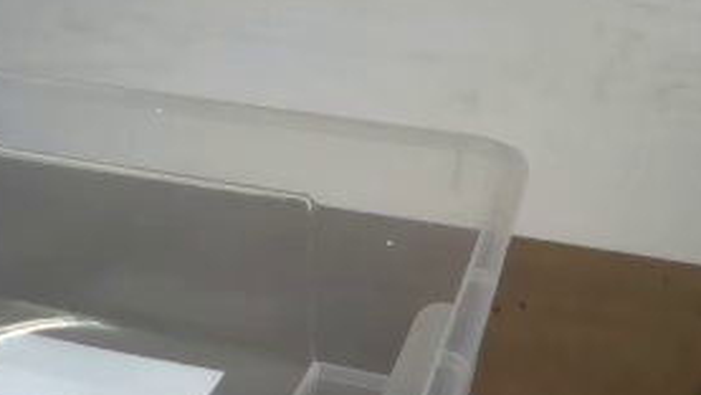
<question>Can you tell how far the white wall at (570, 24) is from the camera, in meters?</question>
<answer>0.57</answer>
<question>How far is pixel (512, 122) from where the picture was taken, in meters?</question>
<answer>0.60</answer>
<question>depth of pixel (18, 16)
I need it in meters.</question>
<answer>0.68</answer>
<question>Looking at this photo, is pixel (449, 368) farther from the camera than pixel (234, 74)? Write 1 for yes and 0 for no.</question>
<answer>0</answer>
<question>Work out whether pixel (606, 49) or pixel (563, 355) is the more distant one.</question>
<answer>pixel (606, 49)</answer>
<question>Give the depth of pixel (613, 3) relative to the camera. I need it in meters.</question>
<answer>0.56</answer>
